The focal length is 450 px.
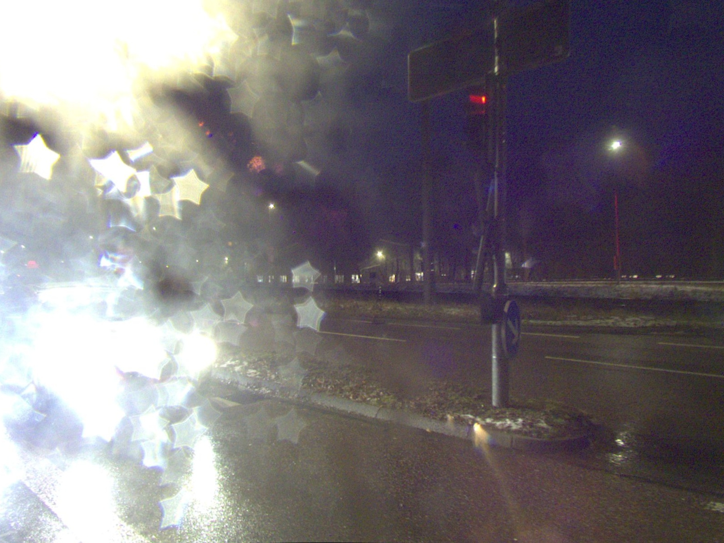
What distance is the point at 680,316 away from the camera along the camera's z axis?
45.0 feet

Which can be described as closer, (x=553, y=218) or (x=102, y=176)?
(x=102, y=176)

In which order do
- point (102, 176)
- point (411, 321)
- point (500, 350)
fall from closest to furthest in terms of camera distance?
point (500, 350), point (102, 176), point (411, 321)

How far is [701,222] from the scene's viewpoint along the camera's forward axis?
38.2 m

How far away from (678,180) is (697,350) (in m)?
38.7

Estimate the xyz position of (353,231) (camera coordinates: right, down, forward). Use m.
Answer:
(-1.35, -5.86, 67.22)

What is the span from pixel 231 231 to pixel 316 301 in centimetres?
5772

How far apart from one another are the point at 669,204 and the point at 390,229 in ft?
110

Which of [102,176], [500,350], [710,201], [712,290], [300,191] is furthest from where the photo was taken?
[300,191]

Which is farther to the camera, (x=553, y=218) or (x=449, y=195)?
(x=449, y=195)

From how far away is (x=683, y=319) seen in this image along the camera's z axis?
518 inches

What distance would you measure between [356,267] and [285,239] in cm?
1187

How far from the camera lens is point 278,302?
2129 centimetres

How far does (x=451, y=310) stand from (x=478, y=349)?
677 cm

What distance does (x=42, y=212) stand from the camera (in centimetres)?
4984

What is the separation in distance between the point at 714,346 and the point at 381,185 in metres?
59.1

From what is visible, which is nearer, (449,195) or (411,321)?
(411,321)

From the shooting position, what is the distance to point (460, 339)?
1108 centimetres

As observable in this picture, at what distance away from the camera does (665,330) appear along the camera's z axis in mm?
11824

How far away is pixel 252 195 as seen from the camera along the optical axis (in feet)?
255

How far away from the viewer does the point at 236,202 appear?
240 ft

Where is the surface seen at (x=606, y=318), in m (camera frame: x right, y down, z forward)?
(6.73, 1.27, 13.08)

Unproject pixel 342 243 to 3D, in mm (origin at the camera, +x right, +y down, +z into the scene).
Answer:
(-2790, -3772, 62654)
